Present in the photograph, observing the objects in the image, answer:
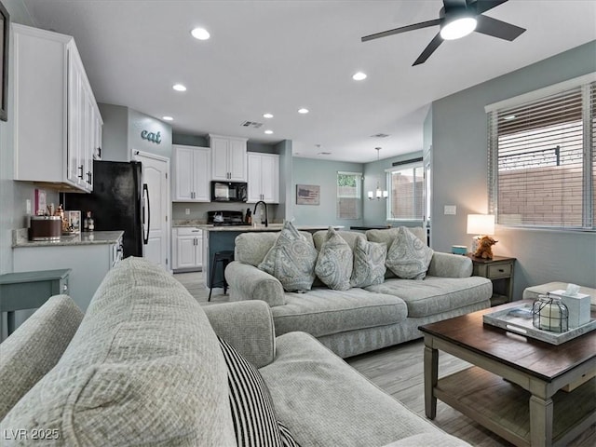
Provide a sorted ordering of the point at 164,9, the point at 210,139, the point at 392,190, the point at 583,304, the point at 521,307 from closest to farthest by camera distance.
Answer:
the point at 583,304 → the point at 521,307 → the point at 164,9 → the point at 210,139 → the point at 392,190

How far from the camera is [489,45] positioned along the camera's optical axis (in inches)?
118

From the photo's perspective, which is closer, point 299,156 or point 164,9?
point 164,9

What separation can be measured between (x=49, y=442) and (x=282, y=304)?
1.91m

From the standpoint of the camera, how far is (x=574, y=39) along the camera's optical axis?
2.89 meters

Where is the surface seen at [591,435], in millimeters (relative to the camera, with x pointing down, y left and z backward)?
(1073, -1488, -1581)

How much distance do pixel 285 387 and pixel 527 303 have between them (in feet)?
6.30

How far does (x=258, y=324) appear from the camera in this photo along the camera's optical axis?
1461mm

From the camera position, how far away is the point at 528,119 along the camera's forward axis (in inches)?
134

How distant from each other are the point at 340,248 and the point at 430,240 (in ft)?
8.04

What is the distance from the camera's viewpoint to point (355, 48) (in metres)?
3.05

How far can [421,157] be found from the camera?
7.57 meters

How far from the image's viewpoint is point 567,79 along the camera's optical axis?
3.08 meters

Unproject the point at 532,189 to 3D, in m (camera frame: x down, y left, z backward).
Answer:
(-0.37, -2.53, -3.37)

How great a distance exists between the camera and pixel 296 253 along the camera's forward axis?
267 cm

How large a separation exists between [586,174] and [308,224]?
6230 millimetres

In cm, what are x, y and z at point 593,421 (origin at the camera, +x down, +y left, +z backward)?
(97, -145, -153)

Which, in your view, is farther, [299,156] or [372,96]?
[299,156]

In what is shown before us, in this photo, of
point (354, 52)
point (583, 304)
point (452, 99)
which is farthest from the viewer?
point (452, 99)

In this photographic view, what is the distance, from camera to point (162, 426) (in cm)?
36

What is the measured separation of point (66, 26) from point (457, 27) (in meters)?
3.21

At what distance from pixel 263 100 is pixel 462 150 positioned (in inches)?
110
